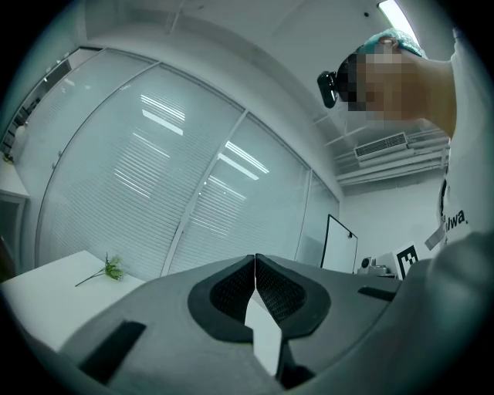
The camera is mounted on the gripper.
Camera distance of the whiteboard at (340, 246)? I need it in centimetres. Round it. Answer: 110
